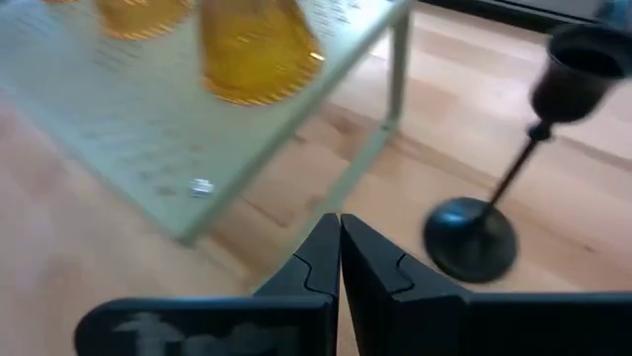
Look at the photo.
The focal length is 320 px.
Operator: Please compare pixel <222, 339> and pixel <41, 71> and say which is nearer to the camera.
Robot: Pixel <222, 339>.
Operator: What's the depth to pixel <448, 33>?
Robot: 39.2 cm.
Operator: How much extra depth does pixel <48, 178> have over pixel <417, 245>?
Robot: 9.5 cm.
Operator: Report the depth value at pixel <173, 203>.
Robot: 14.4 cm.
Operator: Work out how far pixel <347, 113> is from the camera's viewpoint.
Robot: 34.3 cm.
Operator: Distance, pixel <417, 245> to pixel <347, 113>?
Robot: 15.7 cm.
